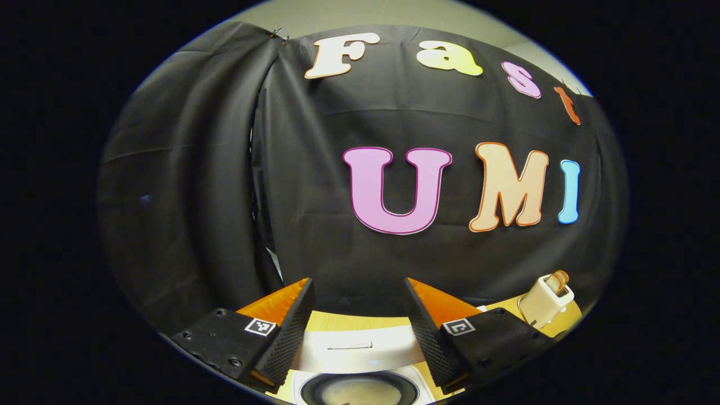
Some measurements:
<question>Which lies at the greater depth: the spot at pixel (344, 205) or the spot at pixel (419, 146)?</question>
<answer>The spot at pixel (344, 205)</answer>
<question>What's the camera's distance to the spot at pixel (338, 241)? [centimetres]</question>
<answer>52.8 cm</answer>
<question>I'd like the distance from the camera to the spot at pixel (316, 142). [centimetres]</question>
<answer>49.0 cm</answer>
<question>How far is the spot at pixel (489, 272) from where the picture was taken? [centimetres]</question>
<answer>46.9 cm</answer>
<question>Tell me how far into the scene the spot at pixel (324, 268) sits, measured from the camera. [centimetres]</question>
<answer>54.6 cm</answer>
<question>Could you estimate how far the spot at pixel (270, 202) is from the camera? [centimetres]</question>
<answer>49.7 cm</answer>
